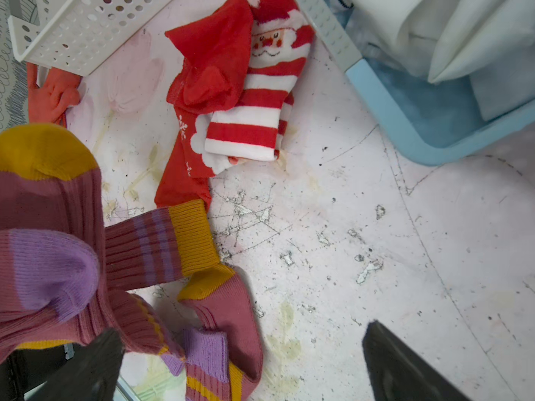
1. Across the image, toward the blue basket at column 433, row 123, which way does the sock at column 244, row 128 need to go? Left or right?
right
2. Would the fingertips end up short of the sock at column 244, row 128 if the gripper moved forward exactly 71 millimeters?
yes
